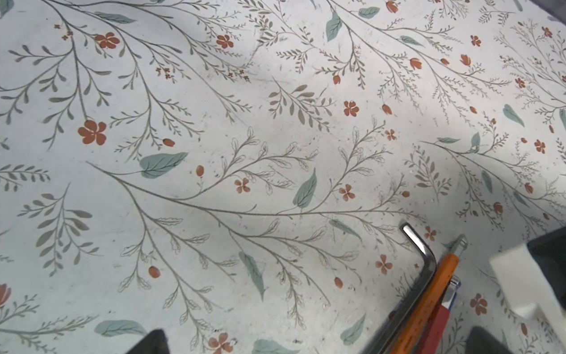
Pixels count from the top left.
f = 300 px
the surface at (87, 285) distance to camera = 8.0 inches
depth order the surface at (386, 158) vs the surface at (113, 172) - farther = the surface at (386, 158)
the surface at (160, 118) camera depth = 9.7 inches
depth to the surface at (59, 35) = 10.0 inches
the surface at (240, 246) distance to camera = 8.9 inches
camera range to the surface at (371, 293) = 9.1 inches
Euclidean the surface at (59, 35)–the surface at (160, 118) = 3.8 inches
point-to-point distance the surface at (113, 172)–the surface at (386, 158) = 8.7 inches
